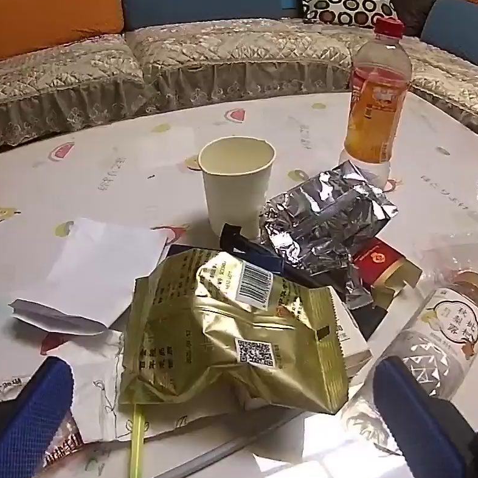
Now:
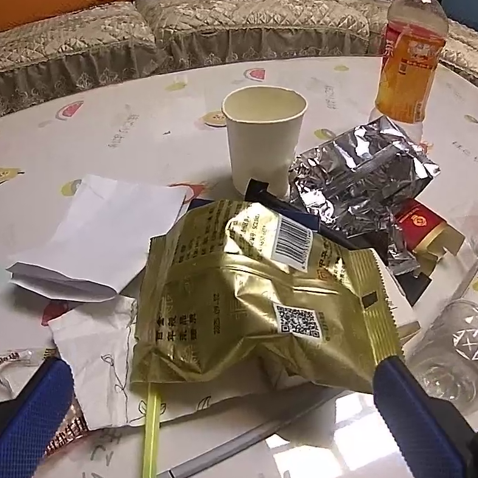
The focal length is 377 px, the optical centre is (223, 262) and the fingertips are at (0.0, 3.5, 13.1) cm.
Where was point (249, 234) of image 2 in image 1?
[216, 279]
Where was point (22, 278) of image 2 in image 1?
[23, 313]
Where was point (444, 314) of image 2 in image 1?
[396, 342]
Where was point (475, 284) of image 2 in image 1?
[423, 316]
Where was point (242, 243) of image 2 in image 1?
[211, 287]
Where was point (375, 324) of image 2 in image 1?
[326, 354]
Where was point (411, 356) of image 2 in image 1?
[362, 380]
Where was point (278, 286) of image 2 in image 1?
[240, 323]
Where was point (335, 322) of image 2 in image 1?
[288, 353]
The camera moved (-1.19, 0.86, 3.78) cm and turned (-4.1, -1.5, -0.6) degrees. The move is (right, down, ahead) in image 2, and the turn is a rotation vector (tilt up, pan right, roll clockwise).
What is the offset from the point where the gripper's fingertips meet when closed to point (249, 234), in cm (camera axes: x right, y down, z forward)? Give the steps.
Match in image 1: (216, 279)
Lens distortion: small
With the camera's turn undone = (216, 279) rotated by (4.1, 1.5, 0.6) degrees = (226, 252)
Shift in x = 226 - 249 = -23 px
Pixels from centre = 226 - 223 = 3 px
Depth = (focal length × move right - pixels from centre × move ahead) / shift = (377 × (-1.19) - 3 × 3.78) / (-23) = (-448.63 - 11.34) / (-23) = -459.97 / (-23) = 20.0 cm
Right of the camera = (x - centre x) × depth / focal length = (249 - 223) × 20.0 / 377 = 1.4 cm
Down from the camera = (y - centre y) × depth / focal length = (234 - 262) × 20.0 / 377 = -1.5 cm
From the fingertips = (right, down, depth) - fingertips = (1.4, -1.5, 20.0) - (0.0, 3.5, 13.1) = (1.4, -5.0, 6.9) cm
Is that point where the fingertips would close? no
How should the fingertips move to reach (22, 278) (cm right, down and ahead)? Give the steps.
Match in image 1: (23, 313)
Lens distortion: too large to triangulate
Depth ≈ 25.6 cm
Right of the camera ≈ -15.3 cm
Down from the camera ≈ 1.2 cm
From the fingertips = (right, down, depth) - fingertips = (-15.3, 1.2, 25.6) - (0.0, 3.5, 13.1) = (-15.3, -2.3, 12.5) cm
Is that point where the fingertips would close? no
